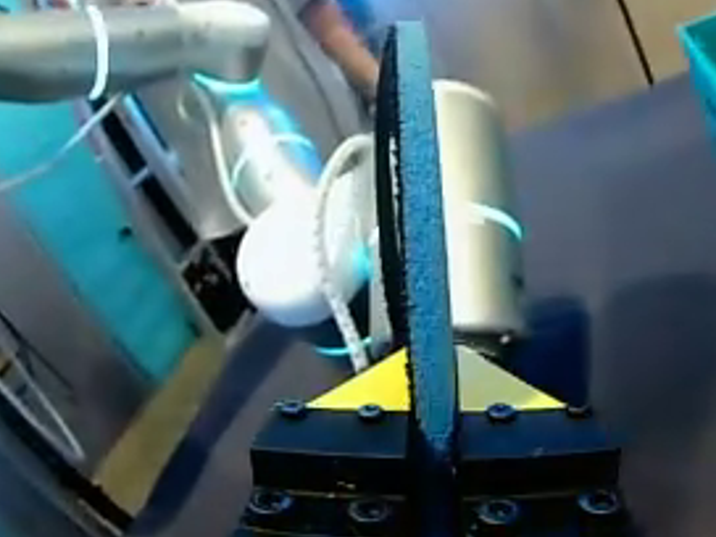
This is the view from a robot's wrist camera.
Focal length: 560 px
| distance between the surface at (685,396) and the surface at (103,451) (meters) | 2.581 |
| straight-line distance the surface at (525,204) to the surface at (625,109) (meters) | 0.224 |
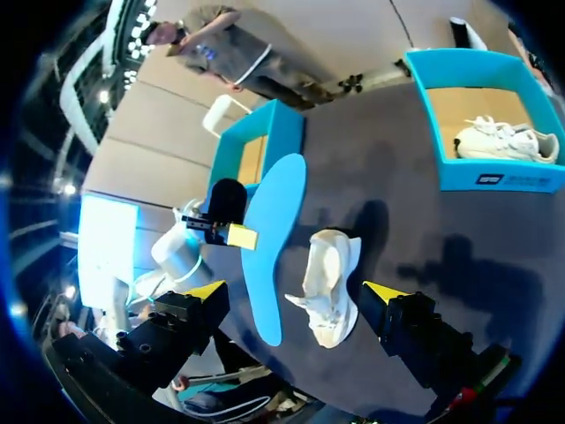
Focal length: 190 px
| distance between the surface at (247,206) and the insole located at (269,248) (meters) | 0.538 |
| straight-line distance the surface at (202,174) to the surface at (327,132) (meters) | 2.064 |
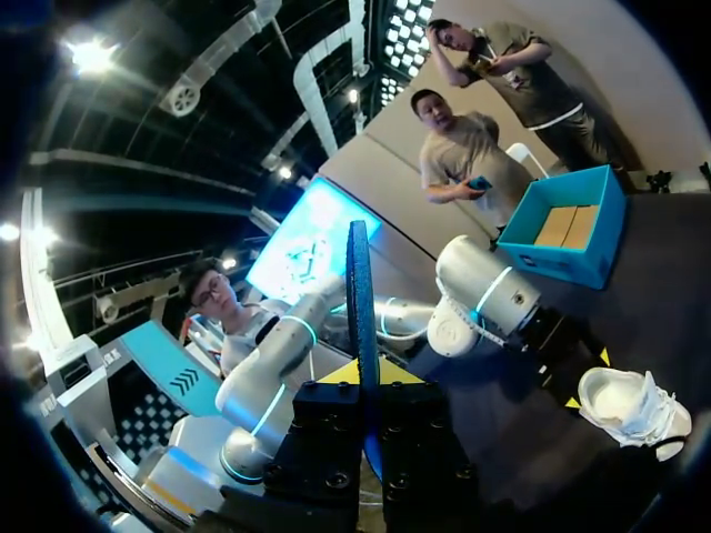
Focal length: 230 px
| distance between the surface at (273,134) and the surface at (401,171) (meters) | 4.202 |
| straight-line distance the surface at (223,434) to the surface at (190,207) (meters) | 5.680 |
